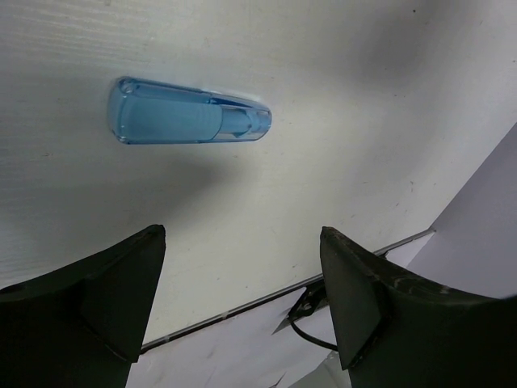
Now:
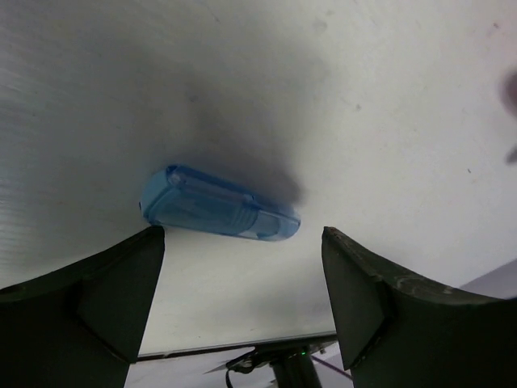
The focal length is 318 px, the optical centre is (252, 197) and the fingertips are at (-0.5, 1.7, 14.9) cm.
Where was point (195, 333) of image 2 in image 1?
[241, 283]
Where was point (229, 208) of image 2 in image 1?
[191, 110]
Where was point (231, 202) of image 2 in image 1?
[190, 102]
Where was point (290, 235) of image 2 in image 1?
[266, 128]
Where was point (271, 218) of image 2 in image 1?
[238, 112]
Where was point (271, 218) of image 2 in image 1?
[237, 112]
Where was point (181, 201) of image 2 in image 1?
[141, 110]
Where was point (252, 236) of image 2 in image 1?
[229, 138]
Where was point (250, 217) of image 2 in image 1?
[215, 115]
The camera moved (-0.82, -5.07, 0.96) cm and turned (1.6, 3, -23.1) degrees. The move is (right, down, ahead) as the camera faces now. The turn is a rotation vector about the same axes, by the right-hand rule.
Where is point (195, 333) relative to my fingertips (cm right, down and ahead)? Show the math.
In image 1: (241, 283)
Lens distortion: small
Corrected for the turn = (241, 283) rotated by (-1.6, -3, 23.1) degrees = (189, 278)
Parallax in y = 278 - 333 = -55 px
Pixels from centre = 278 - 197 = 81 px
Depth = (focal length · move down - pixels from centre · move ahead) / parallax = (318 · (-5.07) - 81 · 0.96) / (-55) = (-1612.26 - 77.76) / (-55) = -1690.02 / (-55) = 30.7 cm
Right of the camera = (x - centre x) · depth / focal length = (195 - 252) · 30.7 / 318 = -5.5 cm
Down from the camera = (y - centre y) · depth / focal length = (333 - 197) · 30.7 / 318 = 13.1 cm
From the fingertips = (right, down, depth) - fingertips = (-5.5, 13.1, 30.7) - (-0.5, 1.7, 14.9) = (-5.0, 11.4, 15.8) cm
Between the fingers? no
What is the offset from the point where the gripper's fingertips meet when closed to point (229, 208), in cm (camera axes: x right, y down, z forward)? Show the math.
In image 1: (191, 110)
Lens distortion: small
Corrected for the turn = (191, 110) rotated by (-1.6, -3, 23.1) degrees = (212, 98)
Parallax in y = 98 - 208 = -110 px
Pixels from centre = 98 - 197 = -99 px
Depth = (focal length · move down - pixels from centre · move ahead) / parallax = (318 · (-5.07) - (-99) · 0.96) / (-110) = (-1612.26 - (-95.04)) / (-110) = -1517.22 / (-110) = 13.8 cm
Right of the camera = (x - centre x) · depth / focal length = (229 - 252) · 13.8 / 318 = -1.0 cm
Down from the camera = (y - centre y) · depth / focal length = (208 - 197) · 13.8 / 318 = 0.5 cm
From the fingertips = (right, down, depth) - fingertips = (-1.0, 0.5, 13.8) - (-0.5, 1.7, 14.9) = (-0.5, -1.2, -1.1) cm
Between the fingers? maybe
